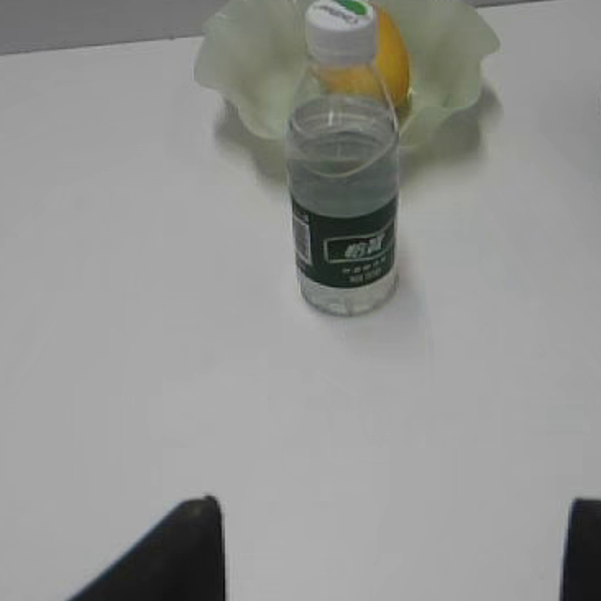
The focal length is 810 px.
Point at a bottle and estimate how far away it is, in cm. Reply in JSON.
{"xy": [342, 138], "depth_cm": 38.4}
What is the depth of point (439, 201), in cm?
53.5
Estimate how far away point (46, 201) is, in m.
0.538
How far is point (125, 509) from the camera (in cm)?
38.8
